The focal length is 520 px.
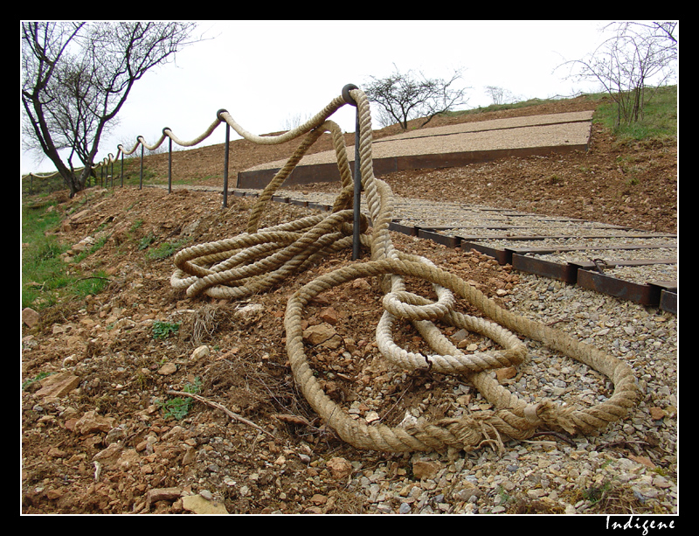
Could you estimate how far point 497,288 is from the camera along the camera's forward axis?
2676 millimetres

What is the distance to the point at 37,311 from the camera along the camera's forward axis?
4012mm

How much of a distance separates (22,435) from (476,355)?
5.91 feet

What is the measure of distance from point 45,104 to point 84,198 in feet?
11.1

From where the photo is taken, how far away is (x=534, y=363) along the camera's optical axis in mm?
2146

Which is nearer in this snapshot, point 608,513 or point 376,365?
point 608,513

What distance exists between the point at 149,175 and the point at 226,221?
1053cm

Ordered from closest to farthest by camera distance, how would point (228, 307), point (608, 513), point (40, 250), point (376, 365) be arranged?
point (608, 513)
point (376, 365)
point (228, 307)
point (40, 250)

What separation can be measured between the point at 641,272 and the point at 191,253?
2416 millimetres

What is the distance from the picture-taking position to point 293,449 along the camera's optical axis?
1.98 meters

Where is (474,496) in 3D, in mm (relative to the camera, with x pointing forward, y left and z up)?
(1611, -384, -703)

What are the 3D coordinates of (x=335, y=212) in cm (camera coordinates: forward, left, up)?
(325, 8, 34)

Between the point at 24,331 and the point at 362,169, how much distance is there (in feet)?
8.71

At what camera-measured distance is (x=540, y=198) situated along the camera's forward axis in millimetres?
6652

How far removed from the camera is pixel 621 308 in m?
2.29

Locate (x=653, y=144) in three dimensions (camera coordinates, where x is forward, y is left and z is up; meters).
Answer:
(7.61, -4.42, 1.79)

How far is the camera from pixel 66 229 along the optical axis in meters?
8.19

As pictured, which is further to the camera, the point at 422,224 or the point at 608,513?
the point at 422,224

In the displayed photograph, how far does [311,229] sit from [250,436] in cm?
148

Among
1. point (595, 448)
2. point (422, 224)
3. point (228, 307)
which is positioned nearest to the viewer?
point (595, 448)

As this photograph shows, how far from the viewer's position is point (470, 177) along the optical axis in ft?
25.6

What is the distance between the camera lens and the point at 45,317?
148 inches

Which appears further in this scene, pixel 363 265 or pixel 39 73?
pixel 39 73
